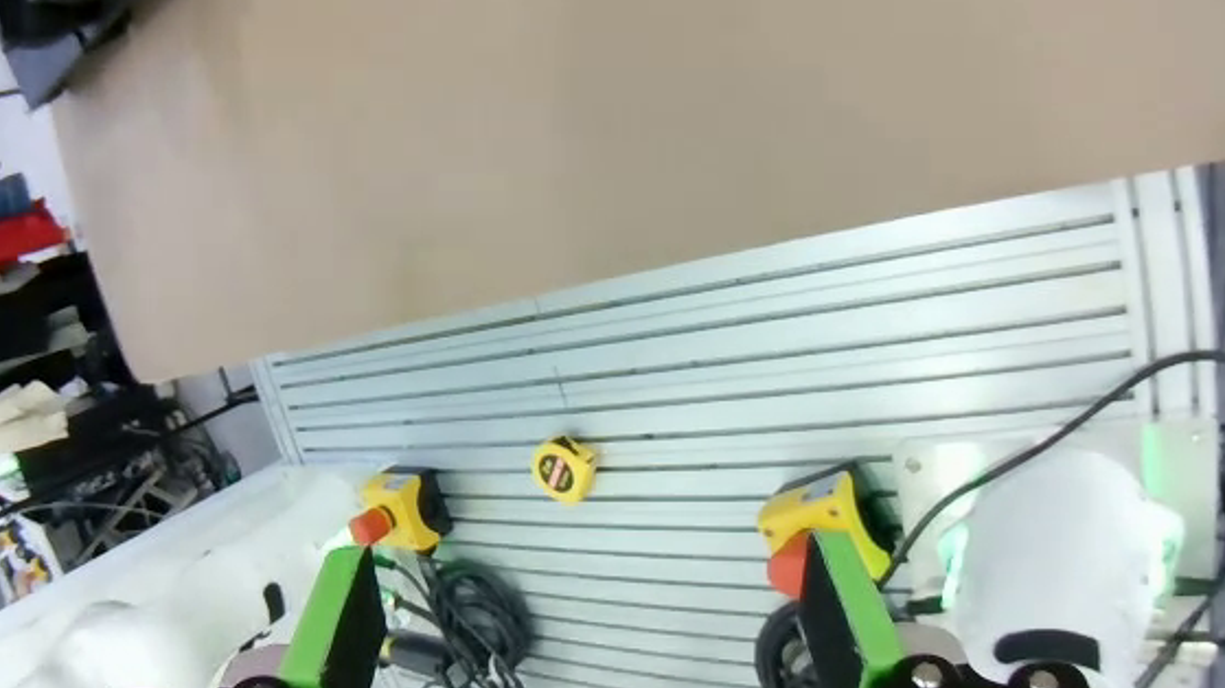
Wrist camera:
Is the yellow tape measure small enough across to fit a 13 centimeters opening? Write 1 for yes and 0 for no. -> 1
